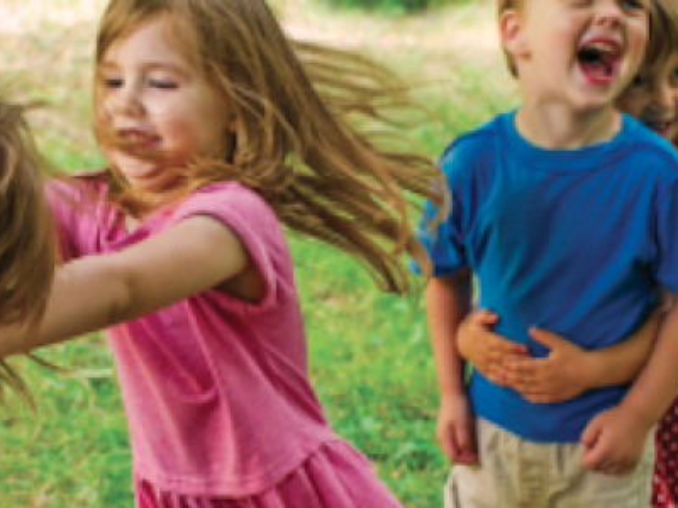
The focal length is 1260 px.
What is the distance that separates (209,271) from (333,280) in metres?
3.31

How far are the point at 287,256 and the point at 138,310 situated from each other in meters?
0.43

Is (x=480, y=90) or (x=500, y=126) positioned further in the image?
(x=480, y=90)

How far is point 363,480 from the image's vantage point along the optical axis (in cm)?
237

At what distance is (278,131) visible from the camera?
7.78 feet

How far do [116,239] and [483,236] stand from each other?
711 mm

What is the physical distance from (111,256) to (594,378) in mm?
1016

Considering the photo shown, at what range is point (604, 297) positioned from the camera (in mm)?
2375

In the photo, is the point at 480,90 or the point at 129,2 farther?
the point at 480,90

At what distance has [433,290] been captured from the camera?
8.78 ft

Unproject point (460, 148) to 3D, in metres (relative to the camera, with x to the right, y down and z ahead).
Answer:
(0.24, -0.21, 2.51)

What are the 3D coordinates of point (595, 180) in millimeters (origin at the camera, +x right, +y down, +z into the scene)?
(476, -137, 2340)

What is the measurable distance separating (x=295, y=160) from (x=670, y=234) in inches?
27.8

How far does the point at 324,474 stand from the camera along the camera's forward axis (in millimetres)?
2301

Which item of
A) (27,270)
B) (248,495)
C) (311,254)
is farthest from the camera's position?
(311,254)

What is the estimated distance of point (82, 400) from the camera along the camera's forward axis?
4.19 meters

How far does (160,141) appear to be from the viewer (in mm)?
2283

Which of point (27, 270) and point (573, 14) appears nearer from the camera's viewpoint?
point (27, 270)

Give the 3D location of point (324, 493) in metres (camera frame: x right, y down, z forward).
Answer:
(-0.03, 0.44, 2.30)

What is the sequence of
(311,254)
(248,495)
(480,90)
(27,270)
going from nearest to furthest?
(27,270) → (248,495) → (311,254) → (480,90)

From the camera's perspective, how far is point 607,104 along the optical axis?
233cm

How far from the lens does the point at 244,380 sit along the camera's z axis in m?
2.24

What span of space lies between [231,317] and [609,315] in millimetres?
728
